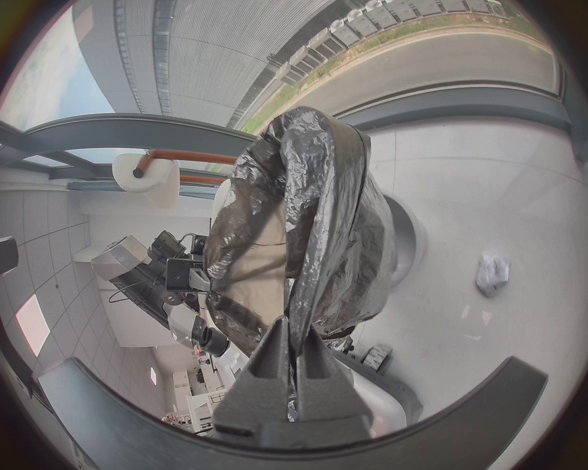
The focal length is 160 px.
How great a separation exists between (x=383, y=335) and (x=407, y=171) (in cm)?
50.1

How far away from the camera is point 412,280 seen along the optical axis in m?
0.37

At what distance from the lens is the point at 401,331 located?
1.174 feet

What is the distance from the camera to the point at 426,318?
0.32 meters

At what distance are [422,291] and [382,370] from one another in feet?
0.91

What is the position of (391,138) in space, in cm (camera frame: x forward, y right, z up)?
(42.5, 32.6, 32.6)

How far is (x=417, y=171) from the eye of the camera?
37.3 cm

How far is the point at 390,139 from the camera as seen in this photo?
0.43m

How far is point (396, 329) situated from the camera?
1.218 feet

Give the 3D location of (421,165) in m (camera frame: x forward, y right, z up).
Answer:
(0.363, 0.375, 0.206)

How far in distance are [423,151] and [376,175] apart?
17.1 centimetres

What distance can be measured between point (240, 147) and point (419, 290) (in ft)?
3.41

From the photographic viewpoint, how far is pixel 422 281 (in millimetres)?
349

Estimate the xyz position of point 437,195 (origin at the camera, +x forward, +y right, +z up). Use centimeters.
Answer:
(33.3, 39.3, 11.0)

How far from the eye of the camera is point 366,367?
15.52 inches

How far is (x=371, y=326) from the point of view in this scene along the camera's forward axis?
0.43 meters

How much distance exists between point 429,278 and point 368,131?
1.698 ft

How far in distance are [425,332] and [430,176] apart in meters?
0.43
